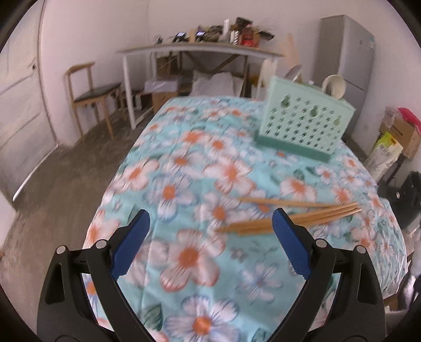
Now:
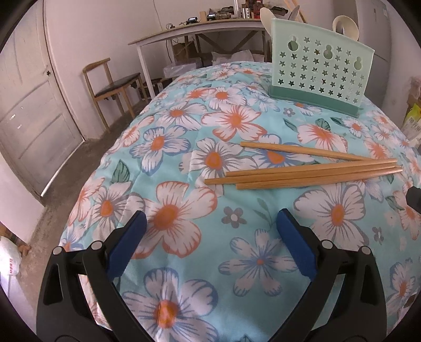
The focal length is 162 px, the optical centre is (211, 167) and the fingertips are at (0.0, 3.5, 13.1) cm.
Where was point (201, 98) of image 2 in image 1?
[199, 146]
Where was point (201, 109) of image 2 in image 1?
[201, 159]
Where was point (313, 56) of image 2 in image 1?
[300, 113]
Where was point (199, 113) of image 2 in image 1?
[200, 163]
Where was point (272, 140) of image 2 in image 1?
[261, 194]
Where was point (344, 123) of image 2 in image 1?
[316, 172]
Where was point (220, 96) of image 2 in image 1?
[217, 146]
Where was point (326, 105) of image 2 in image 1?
[303, 153]
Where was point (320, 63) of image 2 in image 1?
[305, 120]
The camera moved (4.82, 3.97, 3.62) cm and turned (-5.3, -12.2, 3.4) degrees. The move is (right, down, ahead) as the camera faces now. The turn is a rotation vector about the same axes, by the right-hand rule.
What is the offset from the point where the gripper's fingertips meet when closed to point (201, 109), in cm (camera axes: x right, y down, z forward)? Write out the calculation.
Match in image 1: (201, 159)
Lens distortion: small
With the camera's turn undone = (201, 159) rotated by (5.3, 12.2, -3.4) degrees = (235, 143)
Shift in x = 235 - 201 = 34 px
Pixels from centre = 235 - 211 = 24 px
Depth = (focal length · move right - pixels from centre · move ahead) / shift = (162 · 4.82 - 24 · 3.62) / 34 = (780.84 - 86.88) / 34 = 693.96 / 34 = 20.4 cm
Right of the camera ≈ -1.4 cm
Down from the camera ≈ -7.6 cm
Offset = (right, down, depth) - fingertips = (-1.4, -7.6, 20.4) - (0.0, 3.5, 13.1) = (-1.4, -11.1, 7.3) cm
Between the fingers? no
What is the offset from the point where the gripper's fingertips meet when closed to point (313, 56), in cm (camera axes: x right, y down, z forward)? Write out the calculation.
Match in image 1: (300, 113)
Lens distortion: too large to triangulate
Depth by eye ≈ 16.6 cm
Right of the camera ≈ 15.5 cm
Down from the camera ≈ -16.9 cm
Offset = (right, down, depth) - fingertips = (15.5, -16.9, 16.6) - (0.0, 3.5, 13.1) = (15.5, -20.4, 3.5) cm
Between the fingers? no
